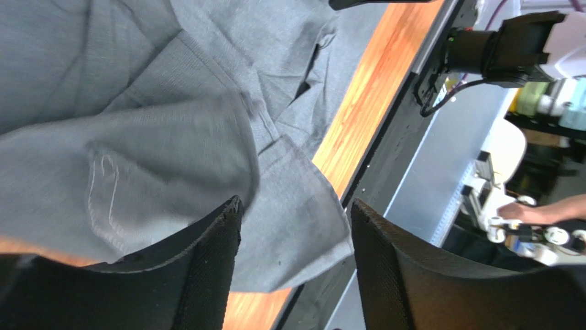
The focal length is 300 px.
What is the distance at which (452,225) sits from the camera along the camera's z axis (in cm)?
92.0

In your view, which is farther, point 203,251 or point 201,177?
point 201,177

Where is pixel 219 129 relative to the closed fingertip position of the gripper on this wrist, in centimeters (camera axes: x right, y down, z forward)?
(-5.4, -4.6, 6.2)

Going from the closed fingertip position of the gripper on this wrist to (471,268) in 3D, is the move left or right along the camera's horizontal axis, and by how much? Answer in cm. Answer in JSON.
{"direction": "right", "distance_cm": 4.1}

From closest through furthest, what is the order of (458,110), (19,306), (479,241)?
(19,306)
(458,110)
(479,241)

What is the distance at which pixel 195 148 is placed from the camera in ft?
0.678

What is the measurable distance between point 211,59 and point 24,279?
20.2 cm

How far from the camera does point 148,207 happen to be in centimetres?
19.6

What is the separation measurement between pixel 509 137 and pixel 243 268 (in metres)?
1.262

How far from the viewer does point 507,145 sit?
3.811 ft

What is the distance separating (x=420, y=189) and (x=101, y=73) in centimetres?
56.7

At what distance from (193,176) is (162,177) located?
0.066 ft

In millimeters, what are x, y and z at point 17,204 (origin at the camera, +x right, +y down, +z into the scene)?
(-160, 21, 169)

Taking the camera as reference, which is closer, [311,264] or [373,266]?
[373,266]

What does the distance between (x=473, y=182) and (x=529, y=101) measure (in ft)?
9.529

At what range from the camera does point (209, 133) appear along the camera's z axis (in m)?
0.208

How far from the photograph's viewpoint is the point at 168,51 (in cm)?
19.3

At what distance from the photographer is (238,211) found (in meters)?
0.139

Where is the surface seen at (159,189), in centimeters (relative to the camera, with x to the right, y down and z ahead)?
(-9.3, 1.5, 19.9)

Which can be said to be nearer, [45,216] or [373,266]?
[373,266]

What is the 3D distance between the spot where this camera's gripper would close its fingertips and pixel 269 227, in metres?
0.130

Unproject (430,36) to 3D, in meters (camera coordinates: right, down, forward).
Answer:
(0.199, -0.195, 0.439)

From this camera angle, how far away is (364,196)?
452mm

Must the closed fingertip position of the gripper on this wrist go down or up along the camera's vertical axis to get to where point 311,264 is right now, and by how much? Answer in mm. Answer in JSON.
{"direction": "down", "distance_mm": 73}

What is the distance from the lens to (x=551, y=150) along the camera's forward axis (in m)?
2.885

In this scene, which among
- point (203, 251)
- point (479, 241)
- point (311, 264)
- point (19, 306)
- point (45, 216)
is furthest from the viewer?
point (479, 241)

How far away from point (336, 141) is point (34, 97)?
281 millimetres
